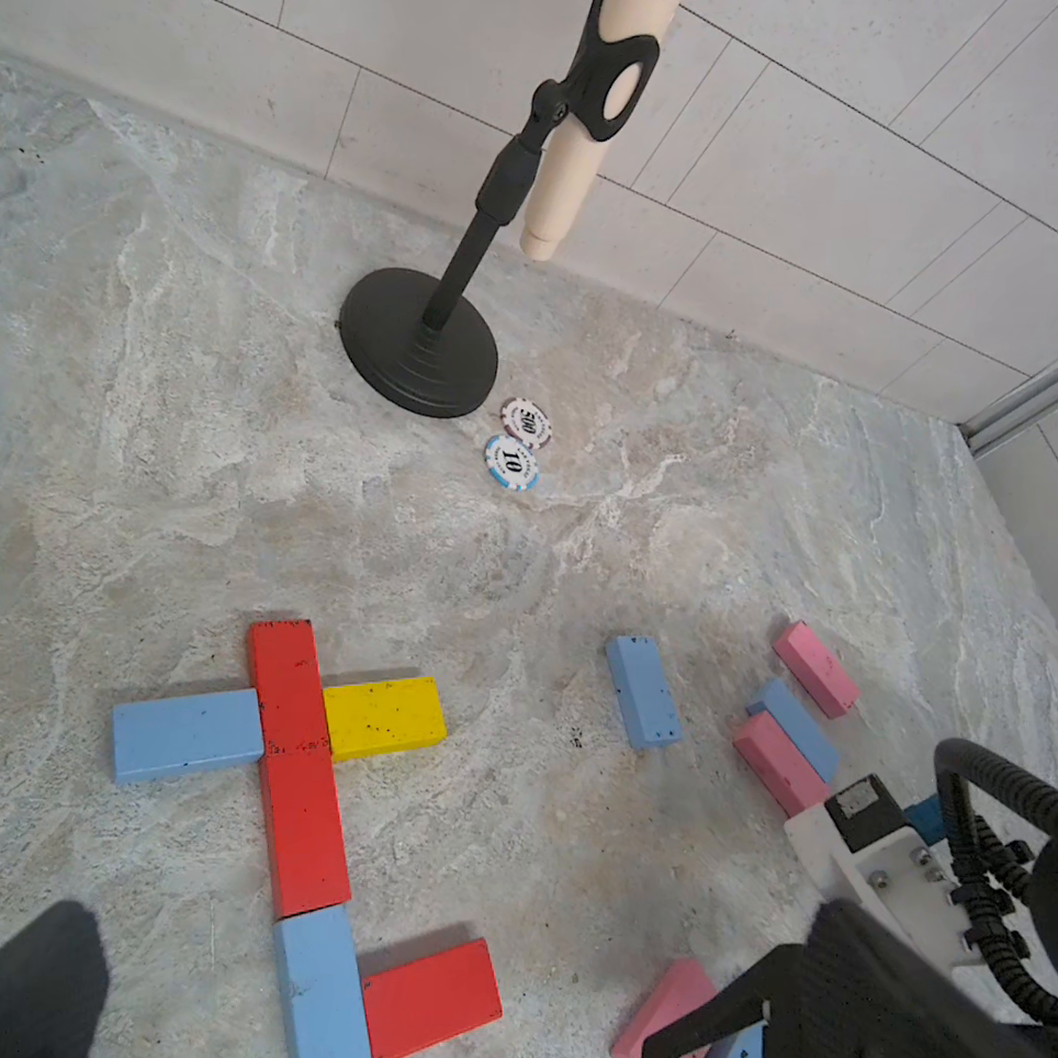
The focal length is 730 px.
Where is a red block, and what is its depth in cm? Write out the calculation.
Location: (431, 999)
Endpoints: (368, 1024), (495, 979)
Size in pixels = √((495 − 368)² + (1024 − 979)²) = 135 px
True size ≈ 5.6 cm
Depth = focal length × true size / size in pixels = 730 × 5.6 / 135 = 30.3 cm
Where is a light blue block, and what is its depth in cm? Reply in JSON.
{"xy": [636, 660], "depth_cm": 44.1}
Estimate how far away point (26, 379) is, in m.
0.380
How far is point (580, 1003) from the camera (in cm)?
34.4
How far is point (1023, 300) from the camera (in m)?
0.730
